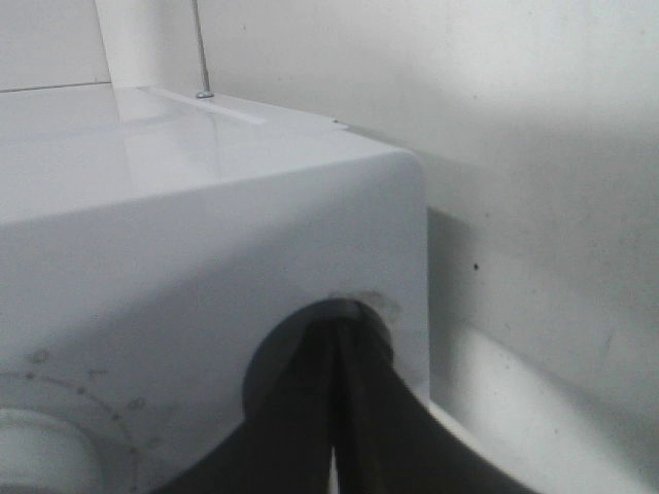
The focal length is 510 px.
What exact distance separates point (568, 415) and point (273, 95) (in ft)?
0.598

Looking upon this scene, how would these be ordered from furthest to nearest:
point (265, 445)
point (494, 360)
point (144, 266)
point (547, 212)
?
point (494, 360) → point (547, 212) → point (144, 266) → point (265, 445)

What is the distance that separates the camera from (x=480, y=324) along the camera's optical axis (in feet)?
0.456

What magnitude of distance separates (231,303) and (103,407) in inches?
1.07

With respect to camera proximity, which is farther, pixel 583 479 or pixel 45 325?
pixel 583 479

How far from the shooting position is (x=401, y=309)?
0.385 feet

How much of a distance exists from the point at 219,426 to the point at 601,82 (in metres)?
0.096

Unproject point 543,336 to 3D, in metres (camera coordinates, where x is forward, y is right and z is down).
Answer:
(0.119, 0.049, 0.025)

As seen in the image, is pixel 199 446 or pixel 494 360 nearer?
pixel 199 446

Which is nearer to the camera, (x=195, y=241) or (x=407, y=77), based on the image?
(x=195, y=241)

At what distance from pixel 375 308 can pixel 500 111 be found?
2.08 inches

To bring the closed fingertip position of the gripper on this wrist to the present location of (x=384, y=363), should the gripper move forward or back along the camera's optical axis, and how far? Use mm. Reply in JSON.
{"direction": "back", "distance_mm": 25}

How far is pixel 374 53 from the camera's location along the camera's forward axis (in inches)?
6.34

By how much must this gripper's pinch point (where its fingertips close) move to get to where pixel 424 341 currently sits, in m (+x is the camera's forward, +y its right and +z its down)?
(0.002, 0.022, -0.004)

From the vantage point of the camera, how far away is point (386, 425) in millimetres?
75

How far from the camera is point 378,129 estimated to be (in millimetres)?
166

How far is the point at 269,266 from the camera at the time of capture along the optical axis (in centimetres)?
10.0

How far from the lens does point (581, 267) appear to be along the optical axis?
10.6cm

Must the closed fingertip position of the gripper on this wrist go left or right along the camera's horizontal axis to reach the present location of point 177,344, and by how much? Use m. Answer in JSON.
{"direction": "left", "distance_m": 0.028}

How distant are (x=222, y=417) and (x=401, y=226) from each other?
54 millimetres

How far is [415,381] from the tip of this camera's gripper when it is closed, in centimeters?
2.1

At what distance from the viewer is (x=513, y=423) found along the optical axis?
0.136 meters

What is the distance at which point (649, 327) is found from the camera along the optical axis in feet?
0.312

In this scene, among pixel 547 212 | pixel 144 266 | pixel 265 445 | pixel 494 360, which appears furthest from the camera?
pixel 494 360

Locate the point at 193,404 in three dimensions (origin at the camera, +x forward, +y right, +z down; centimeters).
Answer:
(9.7, -2.6, 3.3)

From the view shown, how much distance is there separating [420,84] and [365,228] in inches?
2.15

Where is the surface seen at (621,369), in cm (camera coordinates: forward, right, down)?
(10.3, 5.7, 2.8)
